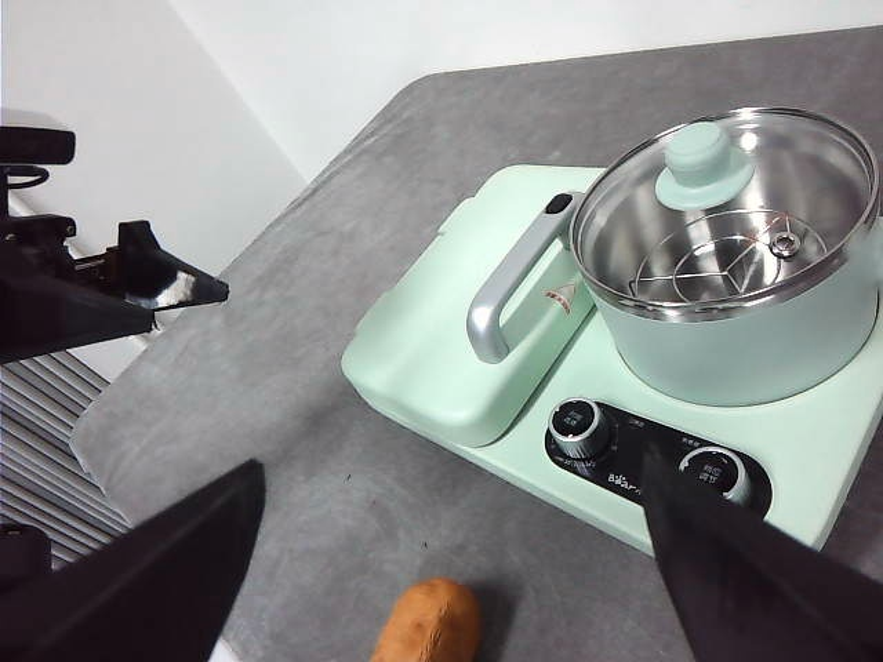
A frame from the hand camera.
Robot self-check: advance 20 inches in gripper direction; still short of the orange-brown potato? Answer in JSON. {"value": false}
Work out whether, in its camera frame, the gripper shifts up or down to point straight at the lid at [734, 210]. Answer in JSON. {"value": "up"}
Does the end effector need a leftward or rightward shift to align with the lid at [734, 210]? Answer in JSON. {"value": "right"}
How far vertically does the orange-brown potato sit from the gripper's forward line, in the gripper's own frame (inches)? No need to be exact. Answer in JSON. Use signs: + is down. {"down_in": 9}
